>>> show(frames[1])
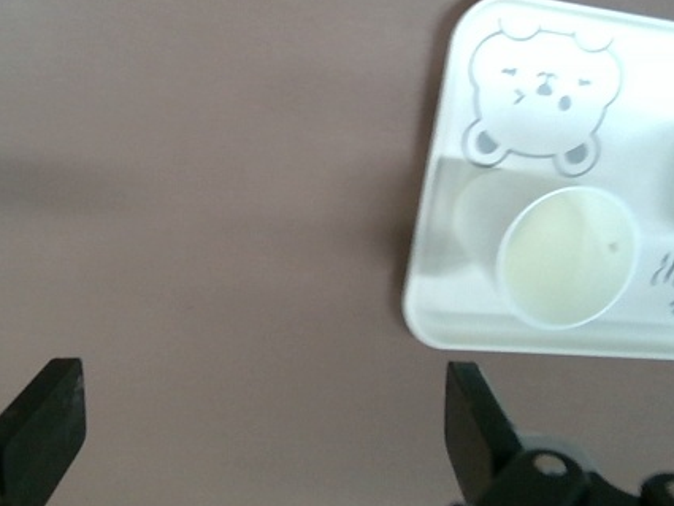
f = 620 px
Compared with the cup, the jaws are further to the left in the image.
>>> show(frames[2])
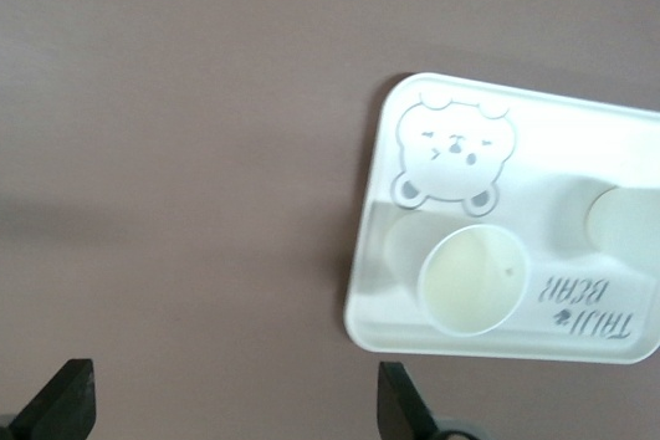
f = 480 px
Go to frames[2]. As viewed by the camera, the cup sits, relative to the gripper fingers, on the right.
